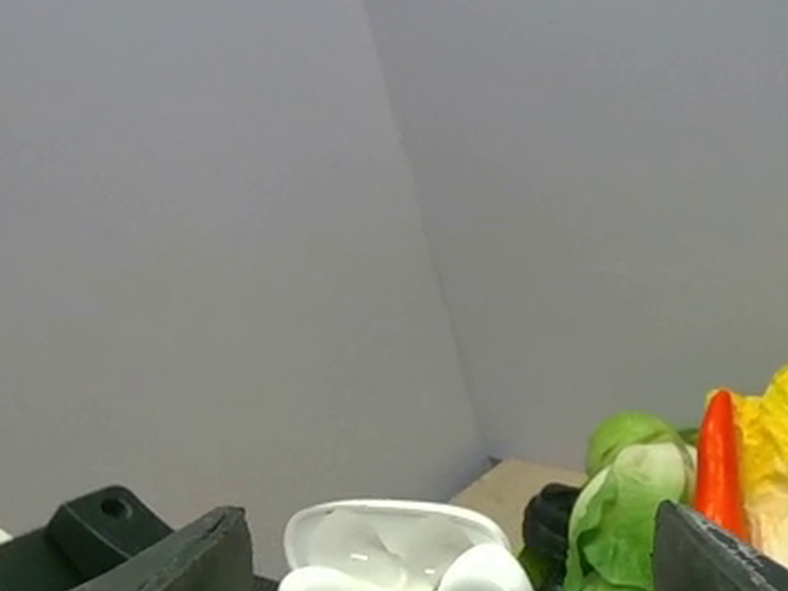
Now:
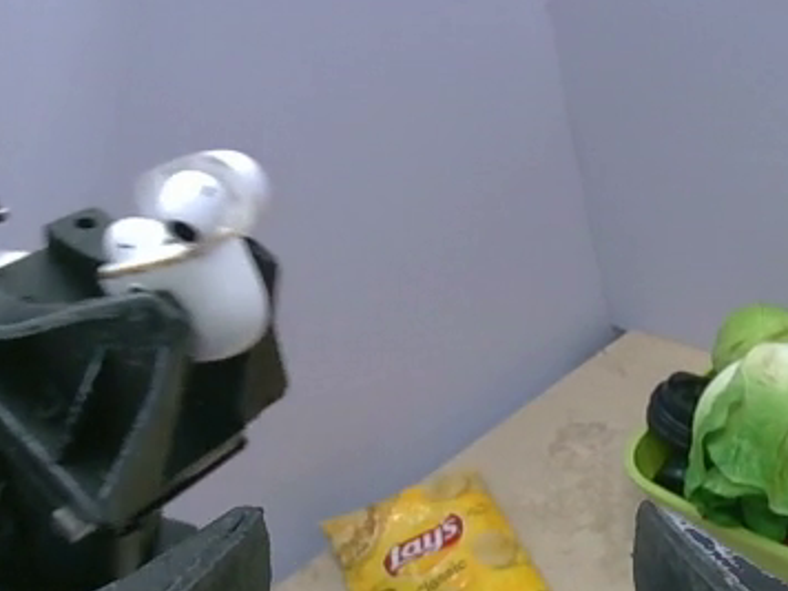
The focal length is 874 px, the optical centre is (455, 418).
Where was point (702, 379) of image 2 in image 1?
[576, 489]
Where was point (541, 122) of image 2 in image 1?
[400, 250]
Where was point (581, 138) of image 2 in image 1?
[441, 265]
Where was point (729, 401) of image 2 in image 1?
[603, 500]
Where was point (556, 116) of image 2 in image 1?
[416, 244]
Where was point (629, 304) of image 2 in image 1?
[500, 425]
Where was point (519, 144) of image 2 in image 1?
[378, 271]
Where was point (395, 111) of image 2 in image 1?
[246, 234]
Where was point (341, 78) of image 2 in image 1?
[189, 199]
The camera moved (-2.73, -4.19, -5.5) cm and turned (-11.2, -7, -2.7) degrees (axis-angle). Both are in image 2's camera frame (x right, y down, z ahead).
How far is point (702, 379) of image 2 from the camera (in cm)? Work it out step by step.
Same point in image 1: (576, 489)
Lens distortion: small
Corrected for the turn = (576, 489) rotated by (11.2, 7, 2.7) degrees = (689, 325)
Disparity in y = 325 - 379 = -54 px
Pixels from centre = 325 - 418 = -93 px
Depth = (focal length * move down - pixels from centre * move ahead) / disparity = (874 * (-4.19) - (-93) * (-5.5)) / (-54) = (-3662.06 - 511.5) / (-54) = -4173.56 / (-54) = 77.3 cm
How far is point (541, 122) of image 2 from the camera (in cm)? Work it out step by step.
Same point in image 1: (400, 250)
Lens distortion: small
Corrected for the turn = (400, 250) rotated by (11.2, 7, 2.7) degrees = (520, 63)
Disparity in y = 63 - 122 = -59 px
Pixels from centre = 63 - 418 = -355 px
Depth = (focal length * move down - pixels from centre * move ahead) / disparity = (874 * (-4.19) - (-355) * (-5.5)) / (-59) = (-3662.06 - 1952.5) / (-59) = -5614.56 / (-59) = 95.2 cm
